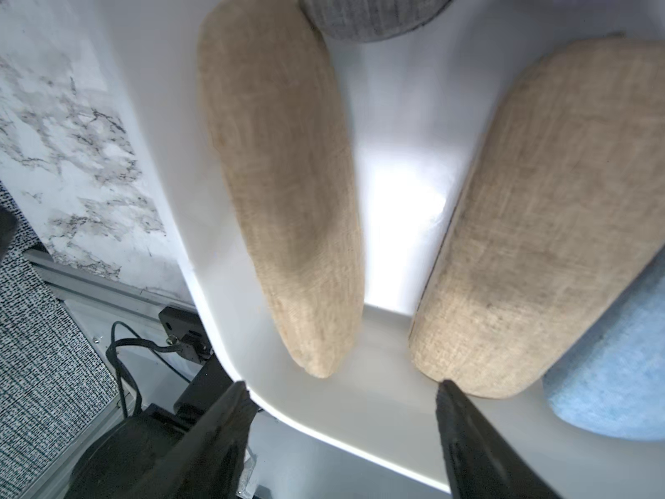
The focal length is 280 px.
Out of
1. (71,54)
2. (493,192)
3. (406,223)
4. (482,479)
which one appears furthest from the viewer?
(71,54)

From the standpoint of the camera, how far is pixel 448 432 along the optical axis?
0.283 feet

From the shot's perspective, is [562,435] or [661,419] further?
[562,435]

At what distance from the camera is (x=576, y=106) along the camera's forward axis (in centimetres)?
7.4

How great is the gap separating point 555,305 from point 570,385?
0.05m

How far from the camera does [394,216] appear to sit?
5.82 inches

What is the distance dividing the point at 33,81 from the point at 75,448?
1.728 ft

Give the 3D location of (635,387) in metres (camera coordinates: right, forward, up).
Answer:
(0.121, 0.107, -0.051)

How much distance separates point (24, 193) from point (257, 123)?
350 mm

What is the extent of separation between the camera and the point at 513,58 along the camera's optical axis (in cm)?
9.9

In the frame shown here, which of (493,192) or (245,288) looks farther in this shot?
(245,288)

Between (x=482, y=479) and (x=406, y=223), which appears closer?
(x=482, y=479)

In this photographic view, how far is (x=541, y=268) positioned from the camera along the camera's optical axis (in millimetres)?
98

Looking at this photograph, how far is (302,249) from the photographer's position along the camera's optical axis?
0.11m

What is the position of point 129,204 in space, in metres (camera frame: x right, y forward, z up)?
(-0.168, 0.239, 0.035)

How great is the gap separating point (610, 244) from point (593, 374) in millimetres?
59

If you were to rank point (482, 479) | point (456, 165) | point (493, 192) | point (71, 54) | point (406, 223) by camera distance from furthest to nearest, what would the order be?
point (71, 54) → point (406, 223) → point (456, 165) → point (493, 192) → point (482, 479)

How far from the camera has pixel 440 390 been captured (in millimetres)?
92

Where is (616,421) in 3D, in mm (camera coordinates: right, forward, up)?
(125, 119, -71)

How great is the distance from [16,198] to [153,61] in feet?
1.15

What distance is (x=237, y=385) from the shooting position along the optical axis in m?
0.09

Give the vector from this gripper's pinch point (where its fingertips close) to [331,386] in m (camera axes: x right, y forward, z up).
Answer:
(-0.005, 0.067, -0.025)

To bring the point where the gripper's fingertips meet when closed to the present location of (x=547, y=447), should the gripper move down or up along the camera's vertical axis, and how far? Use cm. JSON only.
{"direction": "down", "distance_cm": 4.2}

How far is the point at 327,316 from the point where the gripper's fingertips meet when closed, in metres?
0.04

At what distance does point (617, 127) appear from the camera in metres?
0.07

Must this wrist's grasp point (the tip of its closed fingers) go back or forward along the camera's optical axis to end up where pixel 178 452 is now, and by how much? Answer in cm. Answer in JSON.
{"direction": "back", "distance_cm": 2.7}
